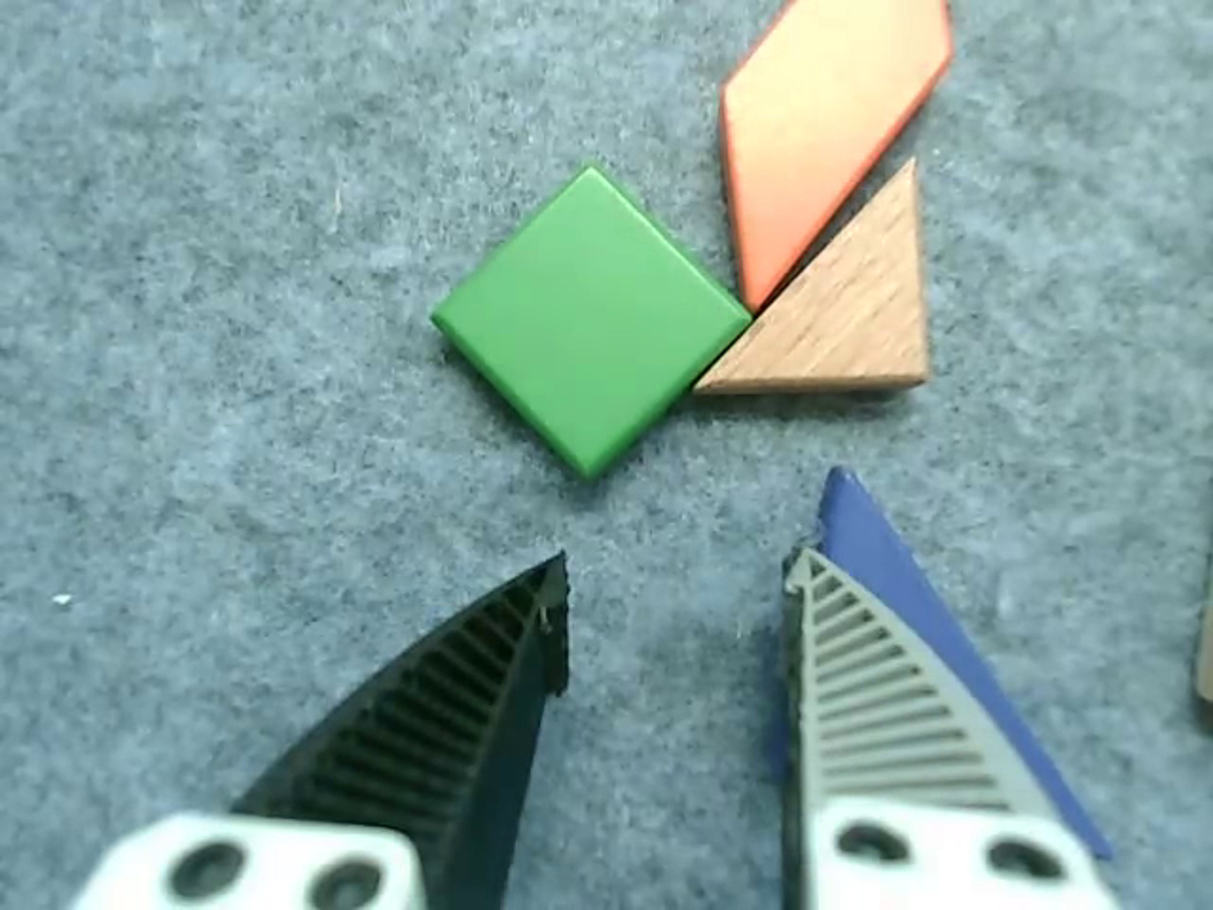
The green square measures 1.3 inches across.
